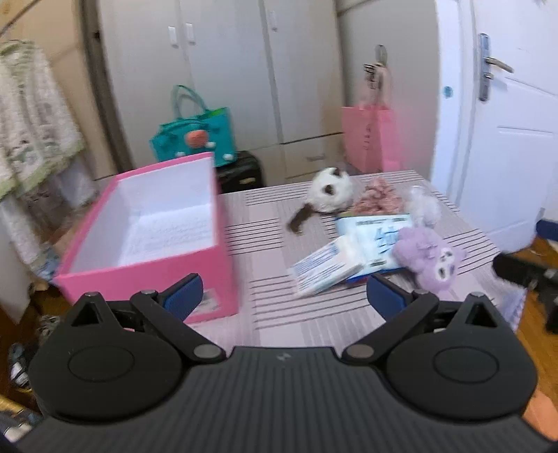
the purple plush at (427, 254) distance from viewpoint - 0.27 metres
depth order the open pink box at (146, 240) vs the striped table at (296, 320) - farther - The open pink box
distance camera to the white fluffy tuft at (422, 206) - 0.38 metres
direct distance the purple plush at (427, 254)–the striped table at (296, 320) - 0.17 metres
